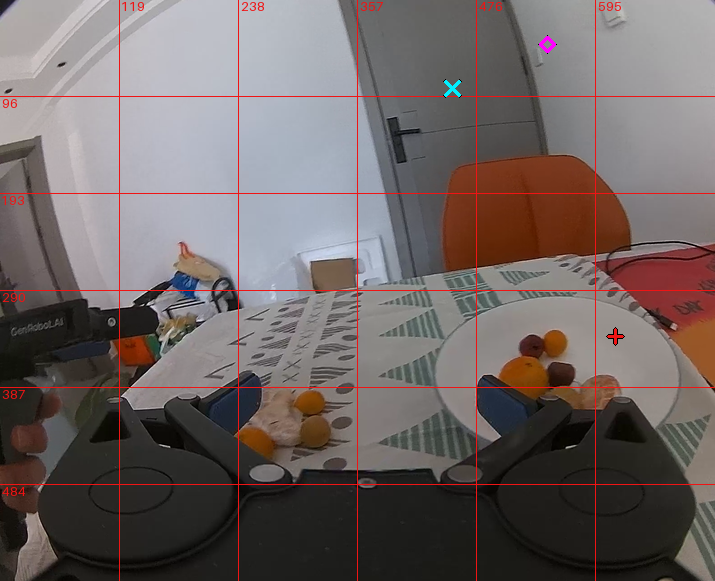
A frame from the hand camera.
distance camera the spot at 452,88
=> 1.40 m
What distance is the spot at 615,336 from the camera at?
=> 0.24 m
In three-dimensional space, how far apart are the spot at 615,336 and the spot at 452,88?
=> 1.57 m
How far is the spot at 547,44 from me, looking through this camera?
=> 1.01 m
